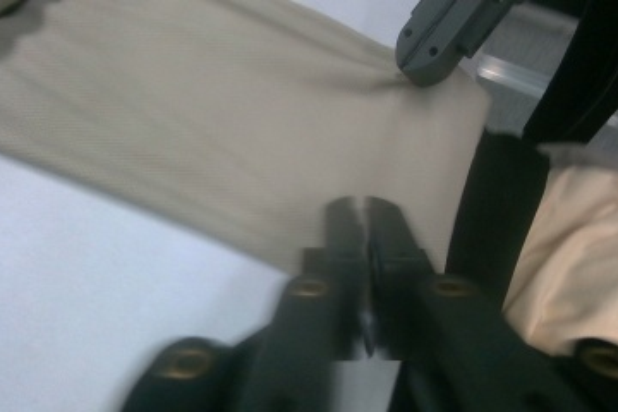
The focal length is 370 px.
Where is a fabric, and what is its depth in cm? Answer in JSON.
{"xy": [220, 107], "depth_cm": 14.8}
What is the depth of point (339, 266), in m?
0.081
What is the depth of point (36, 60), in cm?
13.6
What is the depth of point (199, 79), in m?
0.154
